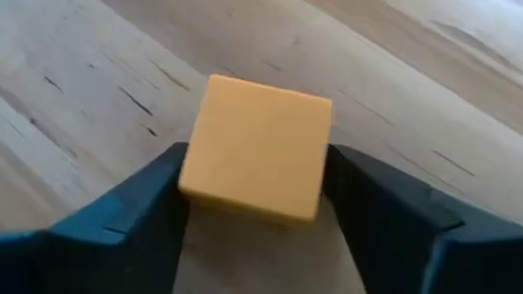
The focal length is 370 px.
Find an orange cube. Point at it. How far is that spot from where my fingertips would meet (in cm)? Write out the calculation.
Where the fingertips would meet: at (265, 157), depth ≈ 10.9 cm
Orange cube: at (253, 165), depth ≈ 8.5 cm
Forward = object depth − fingertip depth = 8.5 − 10.9 = -2.4 cm
Right of the fingertips ≈ -0.5 cm
Down from the fingertips ≈ -0.2 cm
Total distance = √(forward² + right² + down²) = √((-2.4)² + (-0.5)² + (-0.2)²) = 2.5 cm
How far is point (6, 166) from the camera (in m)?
0.113
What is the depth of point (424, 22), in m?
0.128
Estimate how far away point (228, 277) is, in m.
0.102
